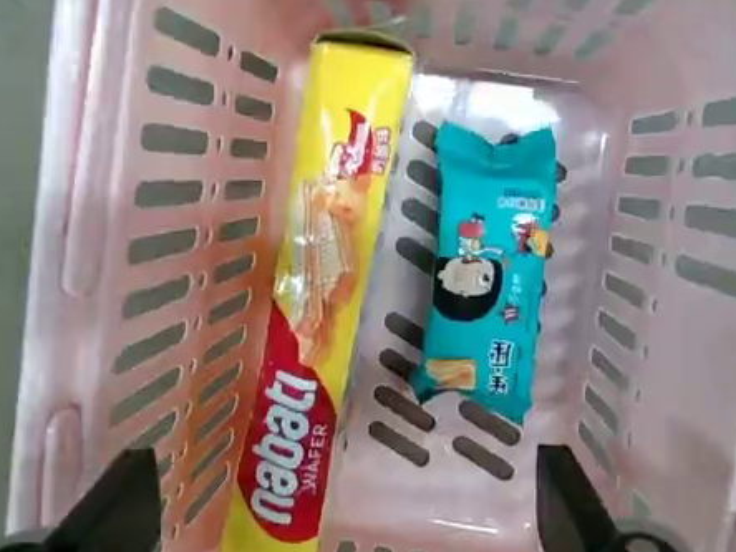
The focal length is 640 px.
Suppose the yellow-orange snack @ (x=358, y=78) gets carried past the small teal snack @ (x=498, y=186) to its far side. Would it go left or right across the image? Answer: Right
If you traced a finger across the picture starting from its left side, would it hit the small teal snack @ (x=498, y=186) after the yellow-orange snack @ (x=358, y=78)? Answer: Yes
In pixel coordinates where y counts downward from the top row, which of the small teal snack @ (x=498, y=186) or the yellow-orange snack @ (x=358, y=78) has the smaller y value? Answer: The yellow-orange snack
